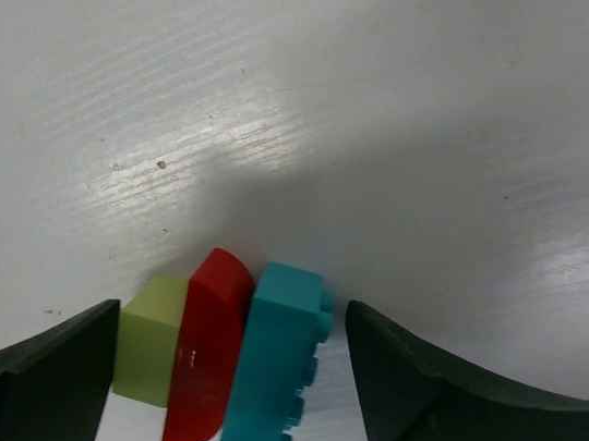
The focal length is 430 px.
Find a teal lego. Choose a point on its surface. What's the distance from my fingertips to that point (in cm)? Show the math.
Where the fingertips would meet: pixel (232, 313), depth ≈ 14.9 cm
Teal lego: pixel (289, 320), depth ≈ 12.0 cm
Ahead = object depth - fingertip depth = 12.0 - 14.9 = -2.9 cm
Right of the fingertips ≈ 1.7 cm
Down from the fingertips ≈ -0.2 cm
Total distance = sqrt(ahead^2 + right^2 + down^2) = sqrt((-2.9)^2 + 1.7^2 + (-0.2)^2) = 3.4 cm
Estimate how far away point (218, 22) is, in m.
0.127
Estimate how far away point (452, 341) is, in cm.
14.5
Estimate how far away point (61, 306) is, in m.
0.168
